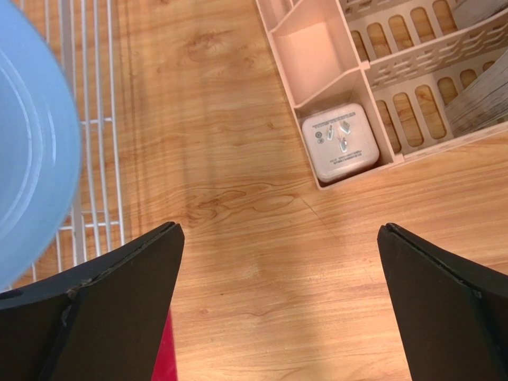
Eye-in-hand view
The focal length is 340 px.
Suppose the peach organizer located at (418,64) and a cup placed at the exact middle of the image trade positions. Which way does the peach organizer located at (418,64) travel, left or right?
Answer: Left.
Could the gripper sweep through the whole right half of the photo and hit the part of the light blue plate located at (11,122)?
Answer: No.
